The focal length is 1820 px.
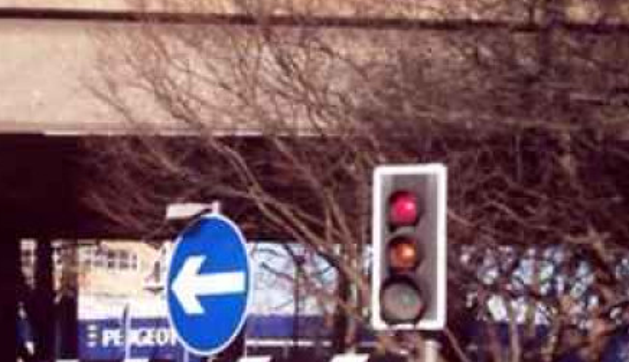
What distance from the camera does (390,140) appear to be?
19.3 meters

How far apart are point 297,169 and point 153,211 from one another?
5.52 meters

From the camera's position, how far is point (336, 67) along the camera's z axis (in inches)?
803

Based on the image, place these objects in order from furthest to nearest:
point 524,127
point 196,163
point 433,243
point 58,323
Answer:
point 58,323 > point 196,163 > point 524,127 > point 433,243

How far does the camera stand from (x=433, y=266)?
13.1 metres

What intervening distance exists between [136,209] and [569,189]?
8.89 metres

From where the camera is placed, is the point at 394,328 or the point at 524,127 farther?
the point at 524,127

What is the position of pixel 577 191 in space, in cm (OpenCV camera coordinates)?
(261, 10, 1838)

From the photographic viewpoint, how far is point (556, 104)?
1685 cm

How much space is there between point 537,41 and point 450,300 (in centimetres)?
570

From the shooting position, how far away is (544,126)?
1635cm

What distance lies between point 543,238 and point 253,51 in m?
3.94

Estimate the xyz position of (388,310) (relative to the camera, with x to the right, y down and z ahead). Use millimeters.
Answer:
(526, 923, 13032)

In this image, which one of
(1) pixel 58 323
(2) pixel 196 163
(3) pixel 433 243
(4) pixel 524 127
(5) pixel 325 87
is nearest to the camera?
(3) pixel 433 243

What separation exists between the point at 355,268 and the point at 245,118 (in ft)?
7.80

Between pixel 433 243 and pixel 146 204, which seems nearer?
pixel 433 243

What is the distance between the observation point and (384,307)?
1305cm

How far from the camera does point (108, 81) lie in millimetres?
23710

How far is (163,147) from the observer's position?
2324 cm

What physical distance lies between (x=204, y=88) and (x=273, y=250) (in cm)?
643

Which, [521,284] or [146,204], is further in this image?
[146,204]

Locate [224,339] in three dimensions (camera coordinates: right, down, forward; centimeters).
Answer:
(-71, 125, 1437)

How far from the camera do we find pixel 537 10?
16781mm
